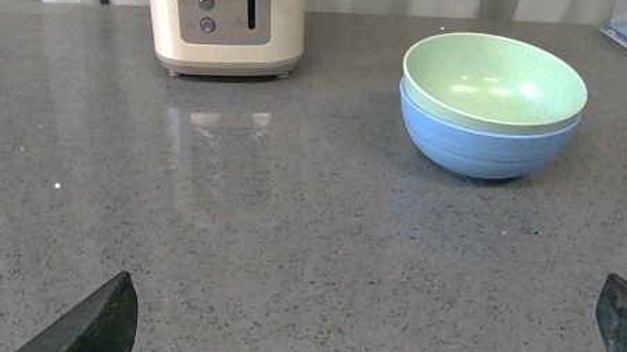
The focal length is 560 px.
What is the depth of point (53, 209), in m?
0.37
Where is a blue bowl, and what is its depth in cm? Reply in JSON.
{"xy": [475, 154], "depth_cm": 39.4}
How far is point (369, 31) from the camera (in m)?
0.72
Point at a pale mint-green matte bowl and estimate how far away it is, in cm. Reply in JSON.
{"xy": [482, 82], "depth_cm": 48.9}
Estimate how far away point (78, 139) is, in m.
0.46
